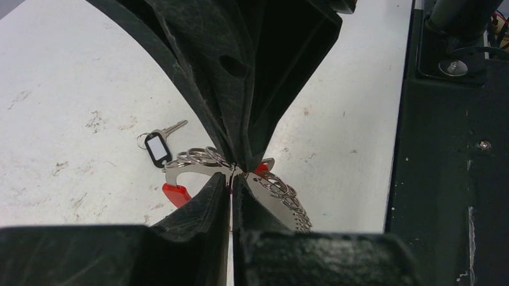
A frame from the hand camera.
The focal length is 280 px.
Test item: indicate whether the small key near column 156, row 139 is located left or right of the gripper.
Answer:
left
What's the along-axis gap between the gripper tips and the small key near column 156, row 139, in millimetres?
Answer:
127 mm
